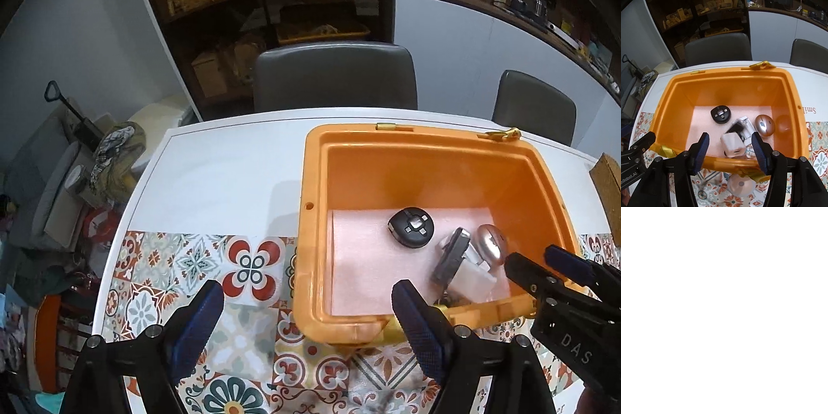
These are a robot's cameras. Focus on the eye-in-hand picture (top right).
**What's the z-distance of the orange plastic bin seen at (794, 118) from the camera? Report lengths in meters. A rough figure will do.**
0.13 meters

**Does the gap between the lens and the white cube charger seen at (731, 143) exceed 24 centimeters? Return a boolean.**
false

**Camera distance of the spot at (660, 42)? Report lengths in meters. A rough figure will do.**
1.03 meters

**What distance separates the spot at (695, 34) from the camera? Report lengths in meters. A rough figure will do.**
0.87 meters

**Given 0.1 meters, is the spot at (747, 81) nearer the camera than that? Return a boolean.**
false

